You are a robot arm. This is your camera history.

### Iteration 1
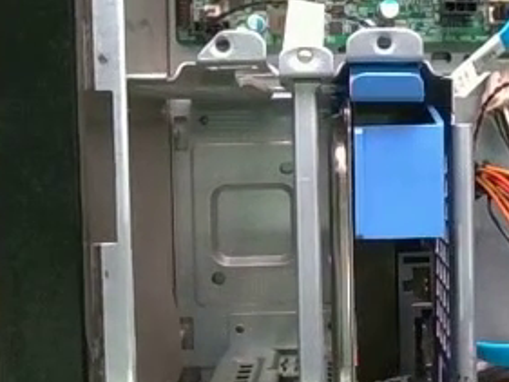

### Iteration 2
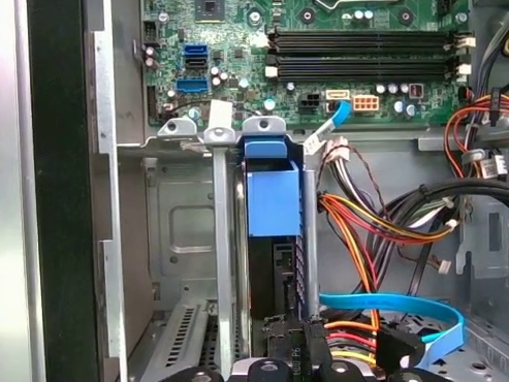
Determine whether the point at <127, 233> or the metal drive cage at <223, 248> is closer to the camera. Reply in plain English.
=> Of the point at <127, 233> and the metal drive cage at <223, 248>, the shallower in depth is the metal drive cage at <223, 248>.
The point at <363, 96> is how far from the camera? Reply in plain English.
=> Looking through the camera, the point at <363, 96> is about 300 millimetres away.
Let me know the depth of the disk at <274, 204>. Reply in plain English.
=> Measured from the camera, the disk at <274, 204> is 166 millimetres away.
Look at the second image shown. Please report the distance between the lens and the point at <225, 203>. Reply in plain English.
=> In camera coordinates, the point at <225, 203> has a depth of 169 millimetres.
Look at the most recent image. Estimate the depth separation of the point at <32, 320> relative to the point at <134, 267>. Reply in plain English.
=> Along the viewing axis, the point at <32, 320> lies beyond the point at <134, 267> by 60 millimetres.
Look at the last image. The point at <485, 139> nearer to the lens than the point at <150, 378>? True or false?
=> false
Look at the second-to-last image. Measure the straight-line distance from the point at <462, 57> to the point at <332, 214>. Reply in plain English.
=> The distance of the point at <462, 57> from the point at <332, 214> is about 158 millimetres.
